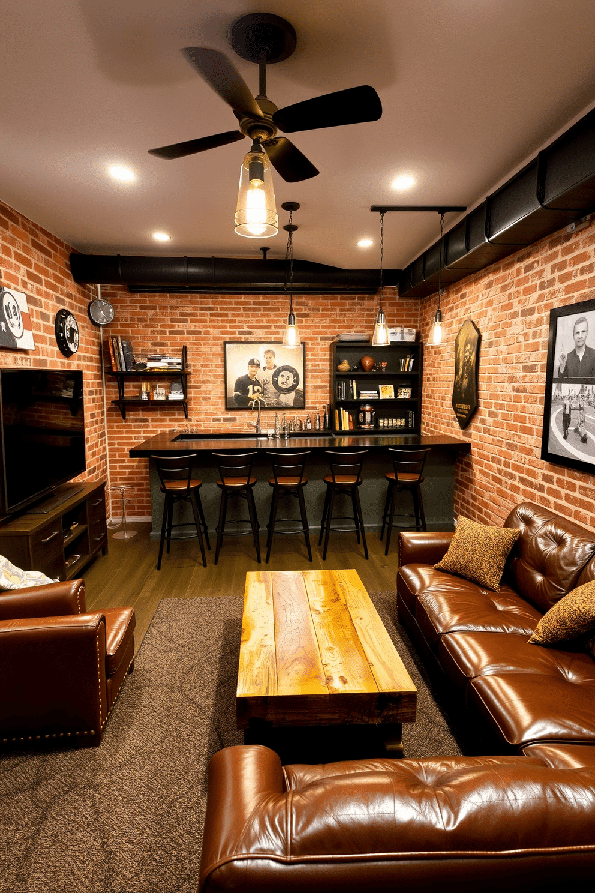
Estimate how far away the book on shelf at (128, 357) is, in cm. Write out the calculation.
Edge pixels: (125, 339), (131, 370)
Physical span ≈ 35.1 cm
Span in the image = √((131 − 125)² + (370 − 339)²) = 32 px
Focal length ≈ 460 px
Depth = focal length × physical span / span in the image = 460 × 35.1 / 32 = 504.6 cm
